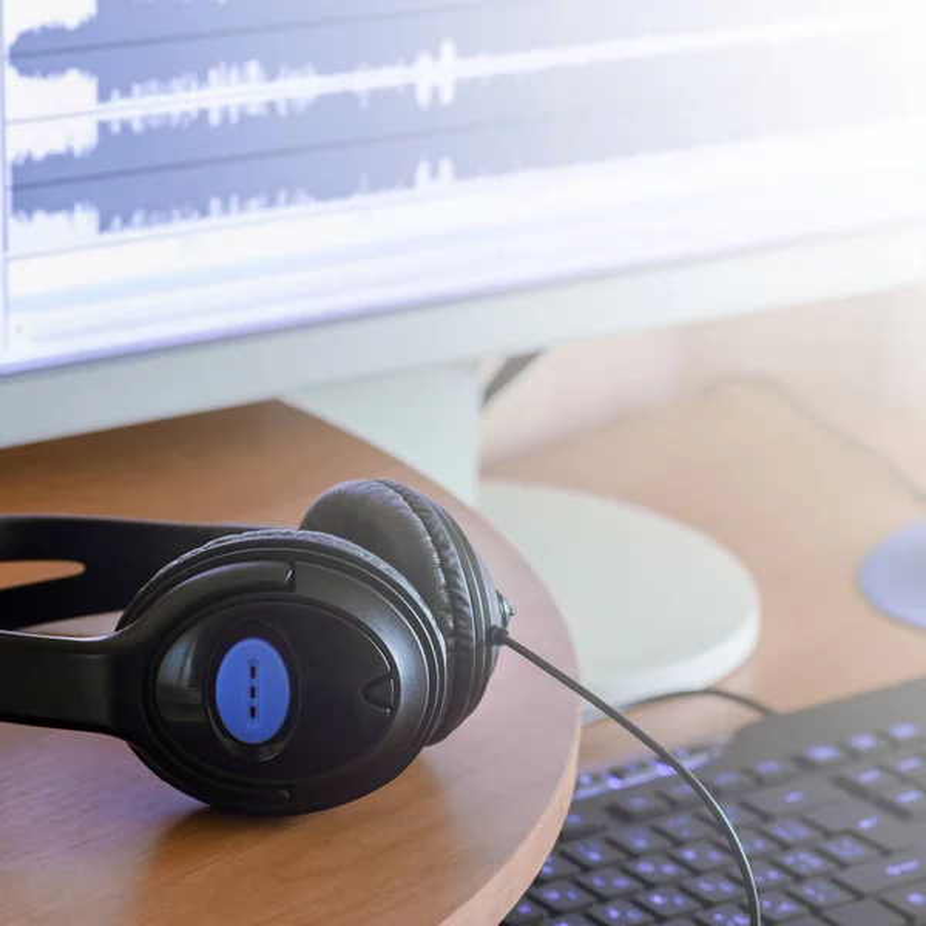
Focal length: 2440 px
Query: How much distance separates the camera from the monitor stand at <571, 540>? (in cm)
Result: 120 cm
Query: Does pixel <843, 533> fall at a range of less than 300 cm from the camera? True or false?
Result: true
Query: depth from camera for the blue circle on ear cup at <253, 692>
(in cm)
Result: 75 cm
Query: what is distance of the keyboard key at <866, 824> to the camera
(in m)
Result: 0.94 m
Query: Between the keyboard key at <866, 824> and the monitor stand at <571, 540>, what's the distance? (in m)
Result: 0.30 m
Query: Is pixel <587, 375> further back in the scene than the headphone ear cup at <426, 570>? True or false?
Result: true
